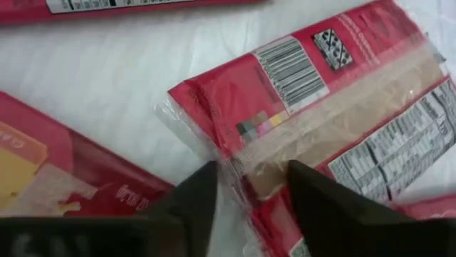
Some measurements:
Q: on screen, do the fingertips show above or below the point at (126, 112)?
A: below
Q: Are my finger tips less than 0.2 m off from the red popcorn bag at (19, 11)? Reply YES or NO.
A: YES
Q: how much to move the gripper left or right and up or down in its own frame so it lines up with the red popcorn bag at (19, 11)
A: 0.097 m left; 0.068 m up
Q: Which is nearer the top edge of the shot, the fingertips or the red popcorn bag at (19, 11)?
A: the red popcorn bag at (19, 11)
